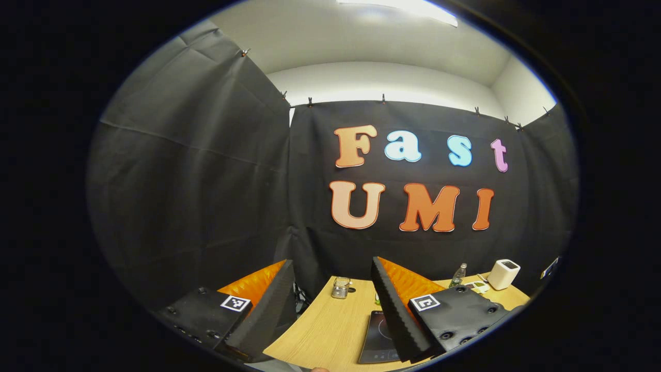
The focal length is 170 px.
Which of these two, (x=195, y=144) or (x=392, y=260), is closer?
(x=195, y=144)

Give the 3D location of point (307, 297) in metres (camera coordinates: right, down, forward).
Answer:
(-0.192, 1.043, 1.084)

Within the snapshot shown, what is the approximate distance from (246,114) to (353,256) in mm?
1036

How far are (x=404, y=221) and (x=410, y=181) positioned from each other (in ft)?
0.832

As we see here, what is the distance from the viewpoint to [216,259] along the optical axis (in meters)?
0.434

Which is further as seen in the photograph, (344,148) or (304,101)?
(304,101)

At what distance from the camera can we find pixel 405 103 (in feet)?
2.982

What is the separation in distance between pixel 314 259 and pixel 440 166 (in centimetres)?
104.8

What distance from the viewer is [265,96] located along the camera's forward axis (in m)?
0.720

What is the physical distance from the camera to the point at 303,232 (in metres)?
1.005

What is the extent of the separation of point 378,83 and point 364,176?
1.226 m

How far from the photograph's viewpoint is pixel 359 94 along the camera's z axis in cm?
105.3

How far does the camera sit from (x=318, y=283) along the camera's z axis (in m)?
1.053

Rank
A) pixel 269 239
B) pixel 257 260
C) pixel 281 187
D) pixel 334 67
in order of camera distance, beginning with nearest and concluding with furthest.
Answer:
pixel 257 260 → pixel 269 239 → pixel 281 187 → pixel 334 67

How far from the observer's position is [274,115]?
832 millimetres

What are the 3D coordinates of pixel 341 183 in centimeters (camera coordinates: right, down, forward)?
(6.5, -3.0, 96.3)

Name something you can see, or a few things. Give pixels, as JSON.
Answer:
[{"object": "cooktop", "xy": [379, 338]}]

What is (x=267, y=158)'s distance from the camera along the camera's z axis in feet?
2.573
